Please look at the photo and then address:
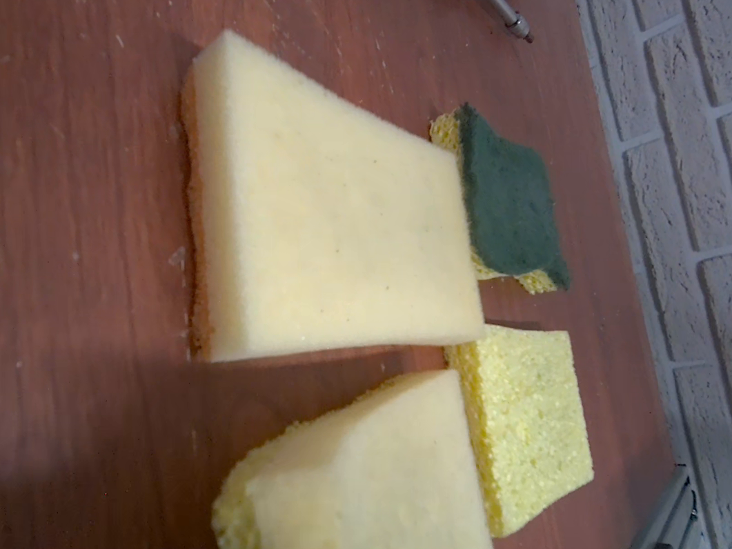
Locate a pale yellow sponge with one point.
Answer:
[391, 493]

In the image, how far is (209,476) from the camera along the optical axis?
0.10 metres

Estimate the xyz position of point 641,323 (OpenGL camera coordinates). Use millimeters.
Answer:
(298, -52, -551)

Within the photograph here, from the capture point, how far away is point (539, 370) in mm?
235

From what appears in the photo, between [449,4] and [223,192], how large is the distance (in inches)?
9.42

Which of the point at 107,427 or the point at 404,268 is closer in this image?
the point at 107,427

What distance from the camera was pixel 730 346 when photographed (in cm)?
56.0

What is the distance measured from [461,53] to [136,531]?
0.28 m

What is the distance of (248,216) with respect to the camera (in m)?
0.10

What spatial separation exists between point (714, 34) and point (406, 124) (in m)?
0.56

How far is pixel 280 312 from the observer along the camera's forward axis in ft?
0.33

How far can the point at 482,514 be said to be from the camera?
15.3 cm

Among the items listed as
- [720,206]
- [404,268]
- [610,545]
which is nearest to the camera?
[404,268]

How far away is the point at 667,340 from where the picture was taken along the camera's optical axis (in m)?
0.59

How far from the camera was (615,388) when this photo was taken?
15.97 inches

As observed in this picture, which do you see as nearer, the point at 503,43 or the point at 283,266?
the point at 283,266

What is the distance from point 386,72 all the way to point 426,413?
14.1 centimetres

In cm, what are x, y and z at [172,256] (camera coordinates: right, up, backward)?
(-4.7, 0.4, -10.6)
